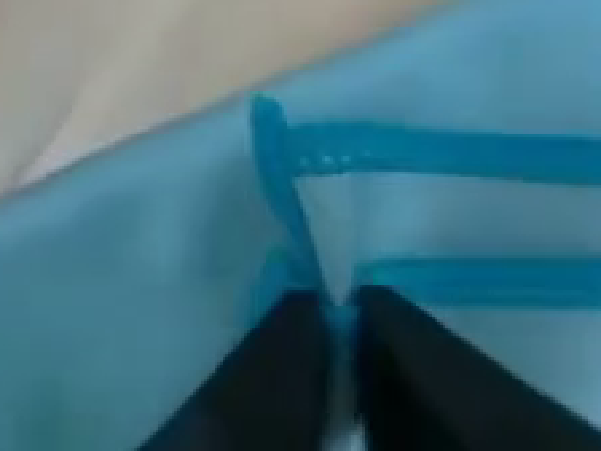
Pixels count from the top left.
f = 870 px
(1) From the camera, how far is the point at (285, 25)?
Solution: 13.0 centimetres
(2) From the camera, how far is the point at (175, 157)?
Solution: 12.3 centimetres
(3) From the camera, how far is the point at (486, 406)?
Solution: 7.3 centimetres
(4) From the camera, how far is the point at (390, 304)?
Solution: 10.0 centimetres
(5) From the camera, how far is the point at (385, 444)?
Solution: 9.0 centimetres
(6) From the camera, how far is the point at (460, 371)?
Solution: 8.1 centimetres
